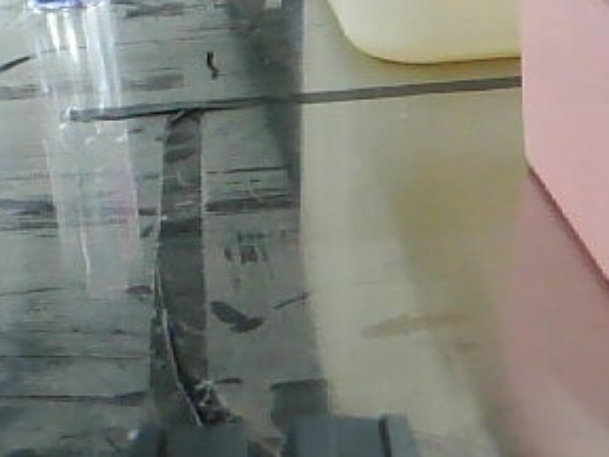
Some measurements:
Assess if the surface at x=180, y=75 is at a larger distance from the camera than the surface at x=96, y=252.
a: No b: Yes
b: Yes
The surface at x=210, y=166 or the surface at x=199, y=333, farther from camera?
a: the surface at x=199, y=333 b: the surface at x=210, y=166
b: the surface at x=210, y=166
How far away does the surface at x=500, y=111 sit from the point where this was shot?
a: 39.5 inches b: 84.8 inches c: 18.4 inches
c: 18.4 inches
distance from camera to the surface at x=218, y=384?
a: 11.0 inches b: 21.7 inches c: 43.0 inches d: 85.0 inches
a: 11.0 inches
